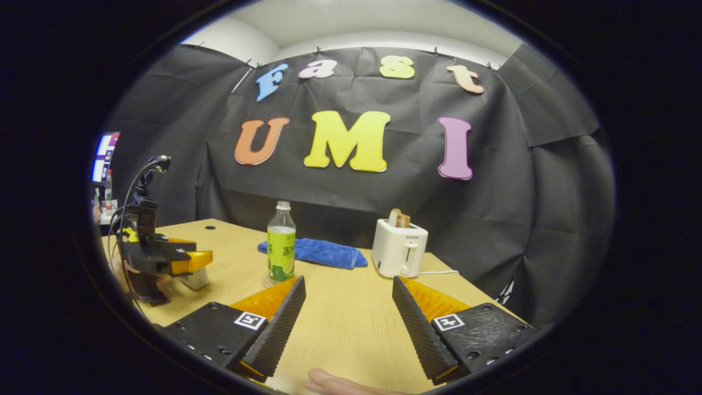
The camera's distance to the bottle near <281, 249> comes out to 35.1 cm.
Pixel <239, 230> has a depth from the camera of 69.8 cm.
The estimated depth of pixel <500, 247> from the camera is 52.3 cm.
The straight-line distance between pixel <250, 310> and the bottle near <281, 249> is 28.5 cm.
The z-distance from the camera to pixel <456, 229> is 61.7 cm.
